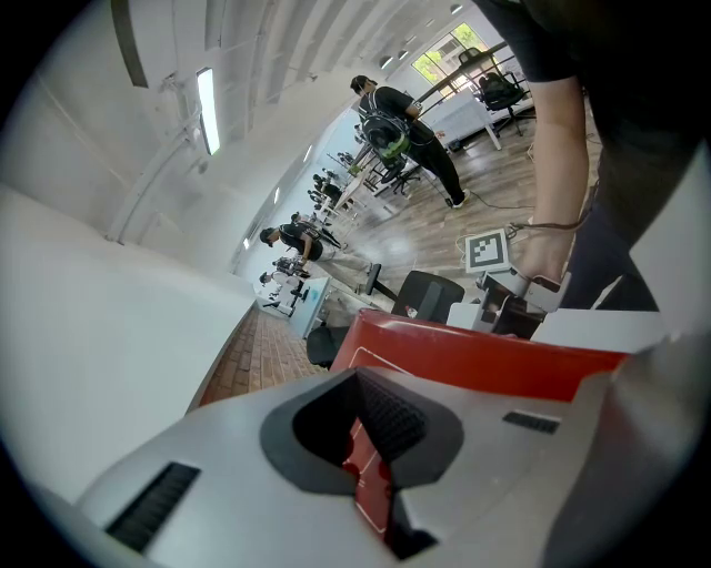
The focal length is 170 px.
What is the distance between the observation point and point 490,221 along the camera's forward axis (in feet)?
4.337

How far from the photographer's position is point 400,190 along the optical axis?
308.6cm

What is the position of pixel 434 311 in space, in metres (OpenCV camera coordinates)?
(0.367, 0.118, 0.701)

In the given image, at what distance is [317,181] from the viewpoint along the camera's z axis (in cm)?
369.4

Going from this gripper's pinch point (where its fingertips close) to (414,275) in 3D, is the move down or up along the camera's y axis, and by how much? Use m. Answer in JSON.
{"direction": "up", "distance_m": 0.128}

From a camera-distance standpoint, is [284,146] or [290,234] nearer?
[290,234]

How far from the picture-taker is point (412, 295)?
1.220m

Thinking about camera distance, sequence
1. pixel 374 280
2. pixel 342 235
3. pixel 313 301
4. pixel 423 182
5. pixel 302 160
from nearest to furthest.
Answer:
pixel 374 280 < pixel 313 301 < pixel 423 182 < pixel 302 160 < pixel 342 235

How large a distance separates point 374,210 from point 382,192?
0.602 m

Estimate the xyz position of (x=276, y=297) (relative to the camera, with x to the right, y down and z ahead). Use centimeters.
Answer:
(-149.3, 24.8, 302.7)

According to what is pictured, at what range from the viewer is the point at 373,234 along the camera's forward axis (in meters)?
3.163

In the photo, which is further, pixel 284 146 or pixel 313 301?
pixel 284 146

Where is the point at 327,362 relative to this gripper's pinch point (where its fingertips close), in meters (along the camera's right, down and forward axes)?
(-0.148, 0.358, 0.721)

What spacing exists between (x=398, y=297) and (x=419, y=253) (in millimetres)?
943

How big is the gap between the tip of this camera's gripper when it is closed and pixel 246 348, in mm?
1088

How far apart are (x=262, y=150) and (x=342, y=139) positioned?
7.128ft

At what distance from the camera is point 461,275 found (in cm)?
140.0

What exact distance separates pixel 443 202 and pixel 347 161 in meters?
2.974

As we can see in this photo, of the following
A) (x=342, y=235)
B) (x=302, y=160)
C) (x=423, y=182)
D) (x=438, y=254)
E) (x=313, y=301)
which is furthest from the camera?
(x=342, y=235)

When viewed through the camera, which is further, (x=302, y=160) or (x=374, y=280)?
(x=302, y=160)

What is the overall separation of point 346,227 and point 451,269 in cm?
348.3

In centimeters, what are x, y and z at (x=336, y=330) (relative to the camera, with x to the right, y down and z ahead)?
(-12.8, 33.1, 118.8)

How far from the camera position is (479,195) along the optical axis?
1.521 meters

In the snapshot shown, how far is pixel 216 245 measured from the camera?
99.34 inches

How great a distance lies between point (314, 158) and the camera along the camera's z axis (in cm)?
370.8

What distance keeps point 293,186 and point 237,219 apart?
173.5 centimetres

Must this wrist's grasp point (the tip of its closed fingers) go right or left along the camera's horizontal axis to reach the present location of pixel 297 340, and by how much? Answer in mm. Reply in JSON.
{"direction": "left", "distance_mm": 642}
